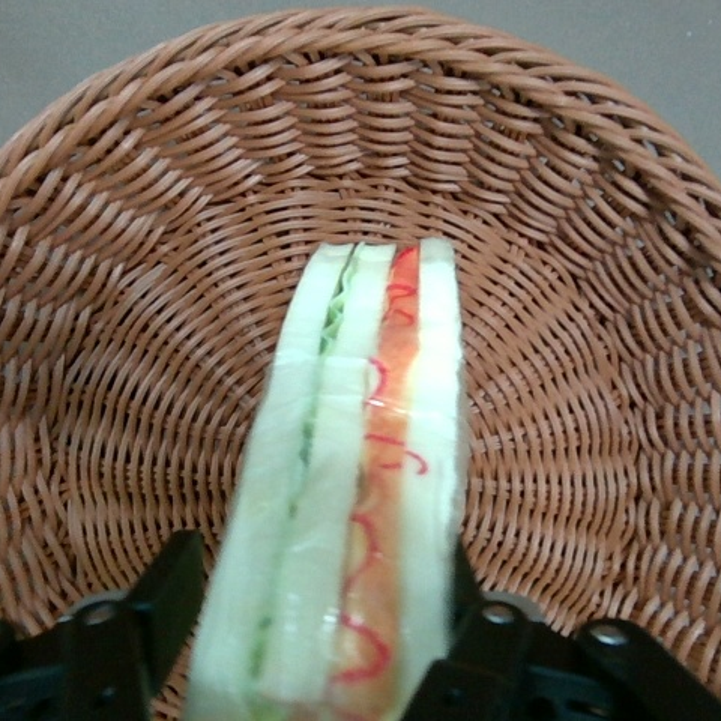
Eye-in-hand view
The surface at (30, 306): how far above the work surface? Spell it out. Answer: three centimetres
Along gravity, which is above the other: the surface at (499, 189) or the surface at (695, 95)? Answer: the surface at (499, 189)
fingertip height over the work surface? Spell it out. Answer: six centimetres
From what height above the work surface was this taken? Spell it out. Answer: twenty-three centimetres
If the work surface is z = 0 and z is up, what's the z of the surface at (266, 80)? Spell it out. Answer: four centimetres
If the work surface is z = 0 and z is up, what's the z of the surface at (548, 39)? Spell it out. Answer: zero centimetres
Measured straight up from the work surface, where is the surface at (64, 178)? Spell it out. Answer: four centimetres
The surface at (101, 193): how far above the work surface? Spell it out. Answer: four centimetres
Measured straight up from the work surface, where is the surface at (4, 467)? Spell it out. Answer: two centimetres
